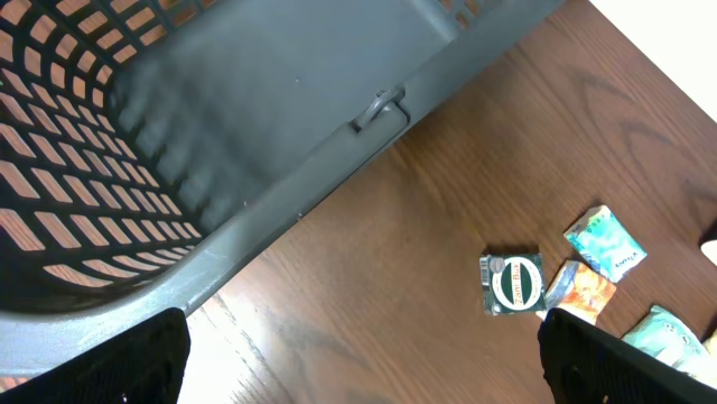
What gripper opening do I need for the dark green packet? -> 0.067 metres
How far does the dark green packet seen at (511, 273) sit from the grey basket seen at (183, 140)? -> 0.372 metres
